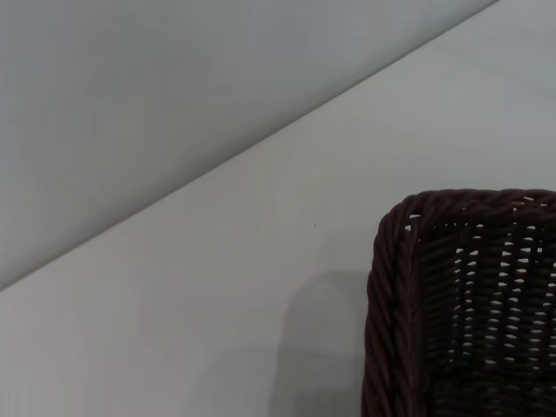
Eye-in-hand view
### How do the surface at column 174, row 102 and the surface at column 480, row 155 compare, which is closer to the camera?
The surface at column 174, row 102 is in front.

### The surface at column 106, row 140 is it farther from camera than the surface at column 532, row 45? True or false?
False.

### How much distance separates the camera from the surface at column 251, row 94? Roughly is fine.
I'd estimate 37 cm.

